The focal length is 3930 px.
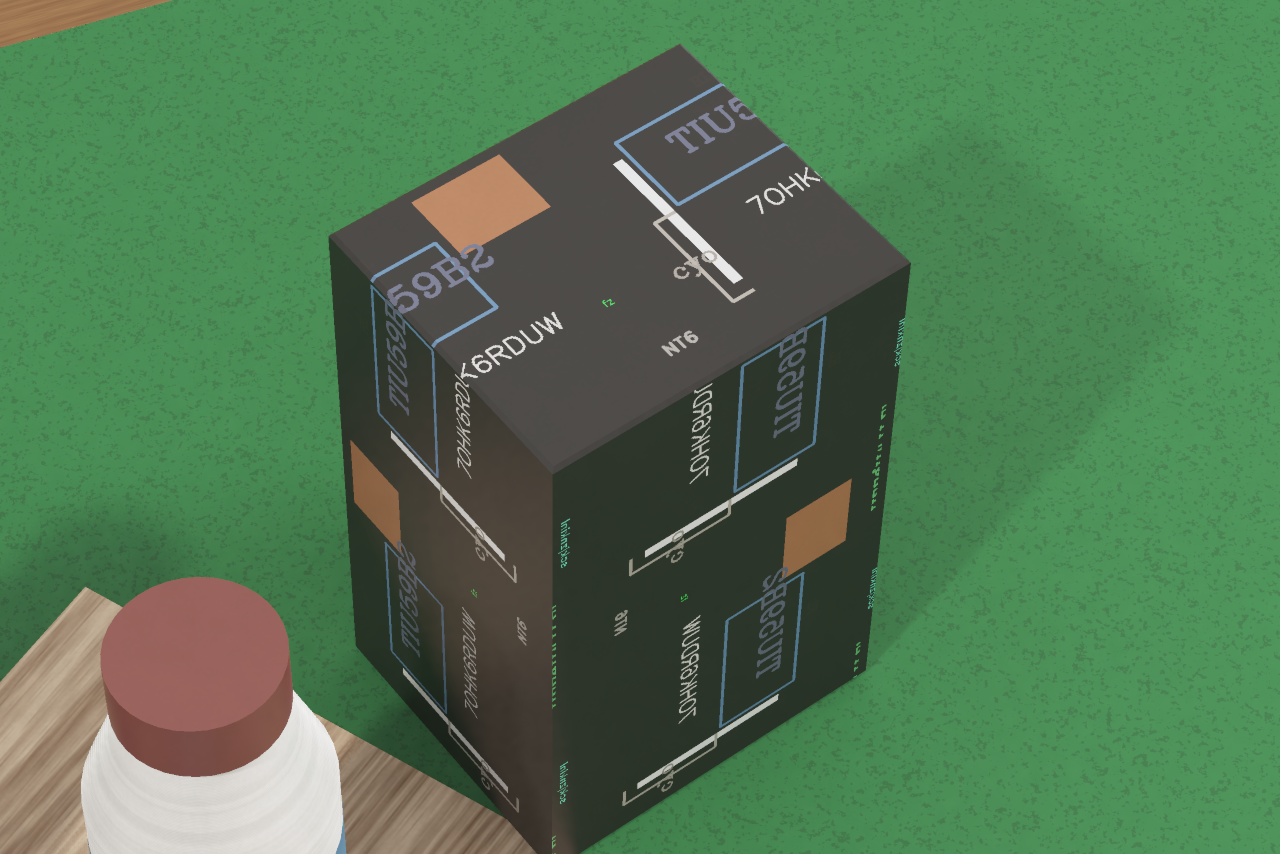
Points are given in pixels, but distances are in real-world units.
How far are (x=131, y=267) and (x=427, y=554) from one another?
15.1 cm

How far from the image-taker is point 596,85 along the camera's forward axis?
0.87m

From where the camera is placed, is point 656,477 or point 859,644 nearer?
point 656,477

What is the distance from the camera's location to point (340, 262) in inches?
26.78

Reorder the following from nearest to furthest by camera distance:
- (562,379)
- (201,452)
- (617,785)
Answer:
(562,379)
(617,785)
(201,452)

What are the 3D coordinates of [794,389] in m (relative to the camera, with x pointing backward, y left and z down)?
(-0.681, -0.027, -0.006)

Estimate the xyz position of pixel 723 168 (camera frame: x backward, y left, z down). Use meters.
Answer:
(-0.689, -0.015, -0.045)

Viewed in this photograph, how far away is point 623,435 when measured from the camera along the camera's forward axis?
0.65 meters

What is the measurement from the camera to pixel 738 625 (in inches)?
28.60

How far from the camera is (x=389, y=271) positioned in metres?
0.67

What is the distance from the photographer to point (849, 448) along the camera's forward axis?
708 mm

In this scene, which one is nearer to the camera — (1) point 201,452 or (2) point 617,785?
(2) point 617,785

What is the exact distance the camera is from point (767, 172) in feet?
2.26

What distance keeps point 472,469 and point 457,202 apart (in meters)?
0.05

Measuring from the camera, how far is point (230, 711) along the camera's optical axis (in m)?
0.62

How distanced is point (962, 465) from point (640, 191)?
0.15 metres

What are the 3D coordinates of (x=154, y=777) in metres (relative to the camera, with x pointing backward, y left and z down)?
(-0.632, 0.078, 0.056)

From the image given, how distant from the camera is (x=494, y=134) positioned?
2.829 feet

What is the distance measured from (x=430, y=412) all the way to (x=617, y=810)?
0.10 m

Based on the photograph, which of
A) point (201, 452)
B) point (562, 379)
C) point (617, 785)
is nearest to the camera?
point (562, 379)

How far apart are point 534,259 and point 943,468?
159 mm

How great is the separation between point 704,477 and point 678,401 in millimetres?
27

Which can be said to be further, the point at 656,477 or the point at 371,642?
the point at 371,642
